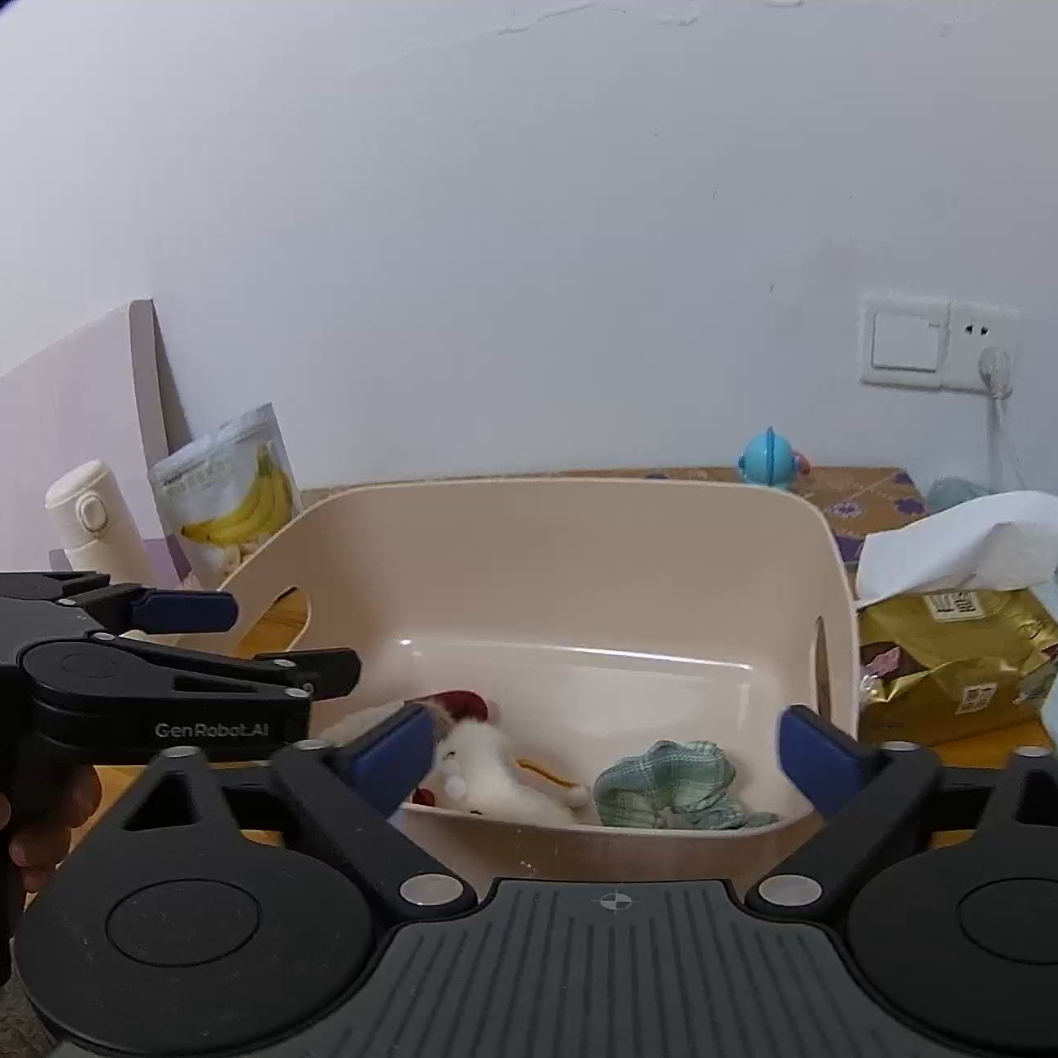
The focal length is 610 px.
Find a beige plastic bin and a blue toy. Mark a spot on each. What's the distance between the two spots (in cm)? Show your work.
Beige plastic bin: pixel (618, 615), depth ≈ 36.6 cm
Blue toy: pixel (767, 461), depth ≈ 48.4 cm
Gap in the image plane ≈ 17.0 cm
Depth gap = 48.4 - 36.6 = 11.8 cm
Distance = sqrt(gap in the image plane^2 + depth gap^2) = sqrt(17.0^2 + 11.8^2) = 20.7 cm
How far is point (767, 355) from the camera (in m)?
0.53
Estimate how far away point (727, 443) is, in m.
0.59
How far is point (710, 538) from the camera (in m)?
0.33
